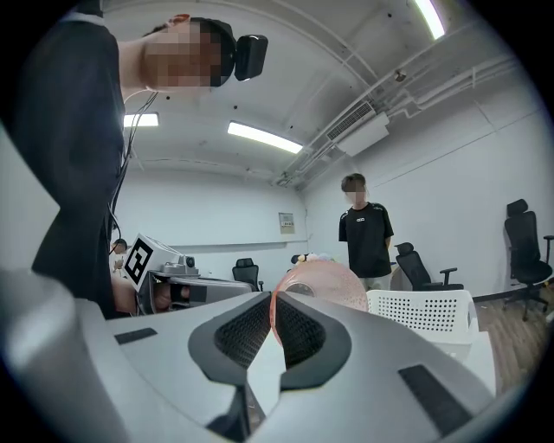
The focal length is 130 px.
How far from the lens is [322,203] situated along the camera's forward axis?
10.437 feet

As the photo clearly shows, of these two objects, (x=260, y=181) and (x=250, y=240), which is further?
(x=260, y=181)

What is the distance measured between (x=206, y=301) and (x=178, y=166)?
3175mm

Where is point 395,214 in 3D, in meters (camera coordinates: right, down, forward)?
(2.053, -0.226, 1.775)

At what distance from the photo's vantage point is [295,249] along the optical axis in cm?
335.5

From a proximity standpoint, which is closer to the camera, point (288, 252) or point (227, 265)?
point (227, 265)

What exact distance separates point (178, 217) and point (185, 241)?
49.2 cm

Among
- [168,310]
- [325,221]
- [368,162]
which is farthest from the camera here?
[325,221]

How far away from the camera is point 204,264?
2.310 meters

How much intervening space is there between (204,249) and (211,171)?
171.5 centimetres

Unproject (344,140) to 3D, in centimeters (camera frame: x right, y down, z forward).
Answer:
(117.5, -147.9, 184.2)

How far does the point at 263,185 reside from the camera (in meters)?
3.256

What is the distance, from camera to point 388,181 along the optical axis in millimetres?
1842

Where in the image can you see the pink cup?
(327, 279)

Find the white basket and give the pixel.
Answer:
(423, 312)

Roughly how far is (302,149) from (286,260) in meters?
2.488

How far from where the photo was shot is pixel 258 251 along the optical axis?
2.888 meters

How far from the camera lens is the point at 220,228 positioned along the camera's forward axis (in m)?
2.536

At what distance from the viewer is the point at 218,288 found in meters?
0.135
